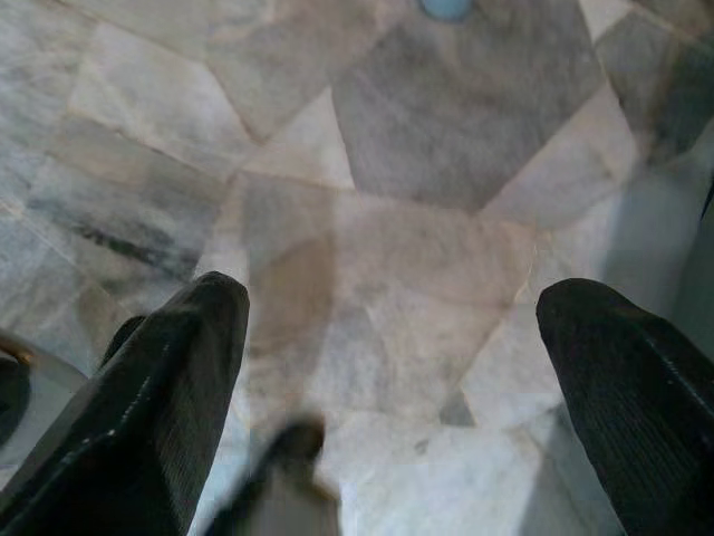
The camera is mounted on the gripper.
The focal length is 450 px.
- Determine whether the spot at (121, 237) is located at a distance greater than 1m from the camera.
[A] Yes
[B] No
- B
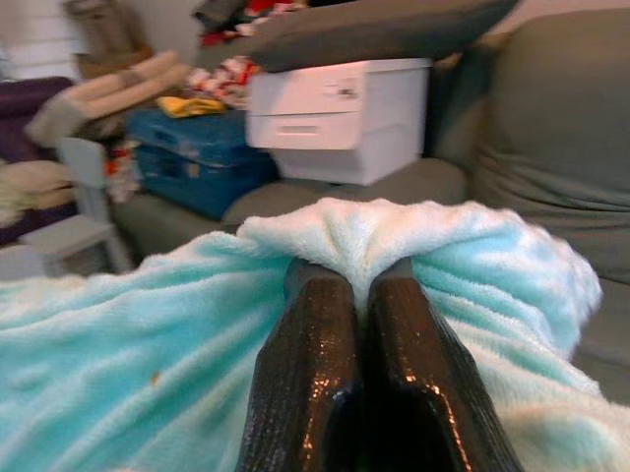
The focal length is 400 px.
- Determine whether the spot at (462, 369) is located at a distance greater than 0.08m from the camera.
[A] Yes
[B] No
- B
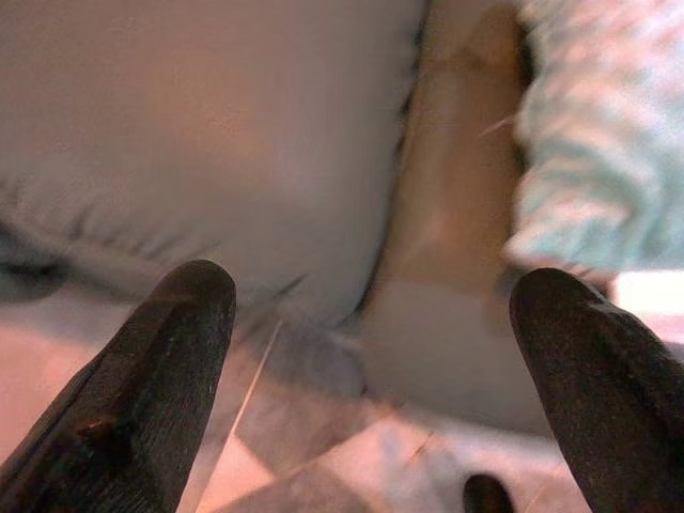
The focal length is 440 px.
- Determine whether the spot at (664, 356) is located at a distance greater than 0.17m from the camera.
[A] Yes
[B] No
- B
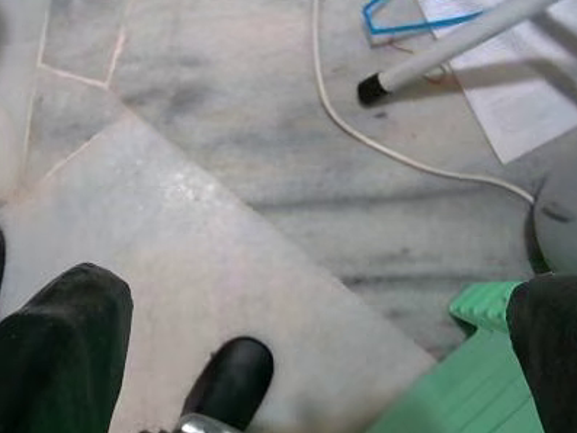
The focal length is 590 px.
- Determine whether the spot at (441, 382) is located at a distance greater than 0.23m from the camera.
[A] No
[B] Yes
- B
